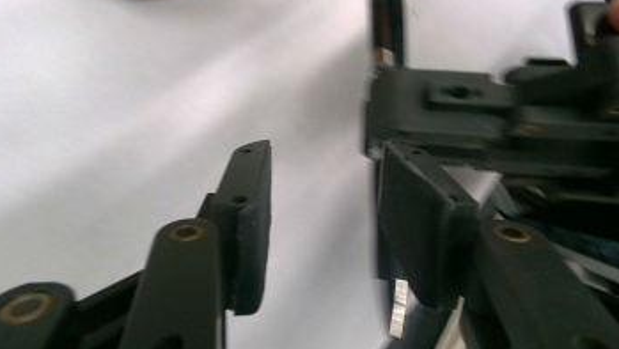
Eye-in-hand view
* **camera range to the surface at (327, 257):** 18.1 centimetres
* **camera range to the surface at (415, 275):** 8.8 centimetres
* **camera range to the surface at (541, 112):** 11.3 centimetres
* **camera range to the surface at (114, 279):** 13.3 centimetres
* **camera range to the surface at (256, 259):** 8.1 centimetres
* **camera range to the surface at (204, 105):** 16.1 centimetres
